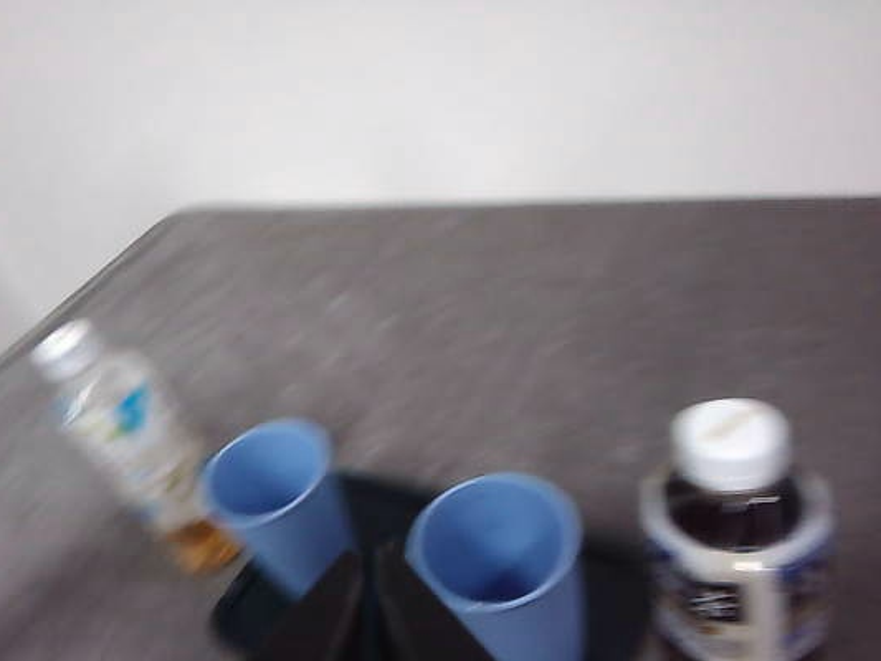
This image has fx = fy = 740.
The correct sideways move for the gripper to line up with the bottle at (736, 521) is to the right.
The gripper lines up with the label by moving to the right.
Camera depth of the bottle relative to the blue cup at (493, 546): closer.
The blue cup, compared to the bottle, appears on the left side in the image.
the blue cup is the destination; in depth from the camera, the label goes farther
